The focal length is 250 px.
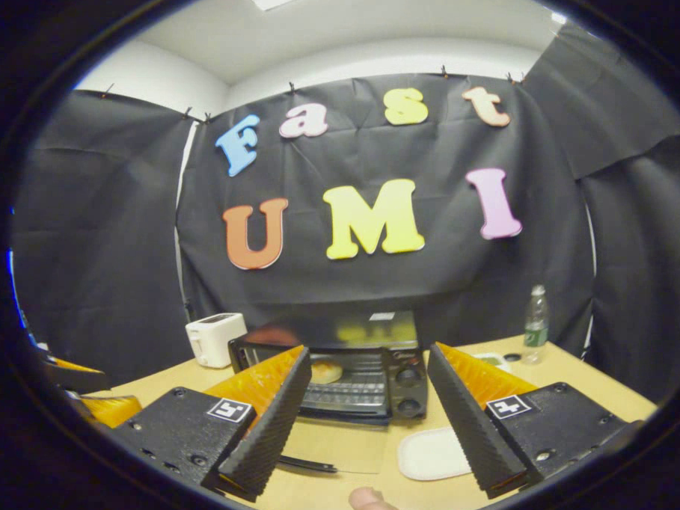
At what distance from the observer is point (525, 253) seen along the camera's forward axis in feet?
2.233

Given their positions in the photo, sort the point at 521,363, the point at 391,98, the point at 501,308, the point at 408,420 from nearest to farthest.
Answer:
1. the point at 408,420
2. the point at 521,363
3. the point at 501,308
4. the point at 391,98

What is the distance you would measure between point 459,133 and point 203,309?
4.829 ft

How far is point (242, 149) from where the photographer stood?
0.990 meters

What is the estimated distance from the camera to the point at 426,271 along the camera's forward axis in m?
0.781

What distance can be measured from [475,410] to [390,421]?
14.86 inches

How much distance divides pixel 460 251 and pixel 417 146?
1.695 ft

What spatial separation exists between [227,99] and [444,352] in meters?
1.770

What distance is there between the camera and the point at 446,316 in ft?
2.428

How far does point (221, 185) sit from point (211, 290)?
56.5 cm

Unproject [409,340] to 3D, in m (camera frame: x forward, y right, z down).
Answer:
(0.326, 0.102, 0.147)

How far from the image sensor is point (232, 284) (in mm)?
957

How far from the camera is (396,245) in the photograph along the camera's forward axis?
831mm

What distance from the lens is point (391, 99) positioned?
883 mm

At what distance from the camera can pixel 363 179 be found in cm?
89.9

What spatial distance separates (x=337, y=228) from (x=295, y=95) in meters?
0.895

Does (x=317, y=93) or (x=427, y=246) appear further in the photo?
(x=317, y=93)

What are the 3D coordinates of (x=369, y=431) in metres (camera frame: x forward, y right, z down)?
(0.301, 0.039, 0.345)

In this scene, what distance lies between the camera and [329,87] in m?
0.961

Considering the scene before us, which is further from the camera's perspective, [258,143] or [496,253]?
[258,143]

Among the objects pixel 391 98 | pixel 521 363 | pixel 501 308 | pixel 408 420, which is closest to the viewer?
pixel 408 420

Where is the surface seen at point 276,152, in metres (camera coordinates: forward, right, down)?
(0.965, -0.299, -0.521)

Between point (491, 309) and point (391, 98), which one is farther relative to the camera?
point (391, 98)
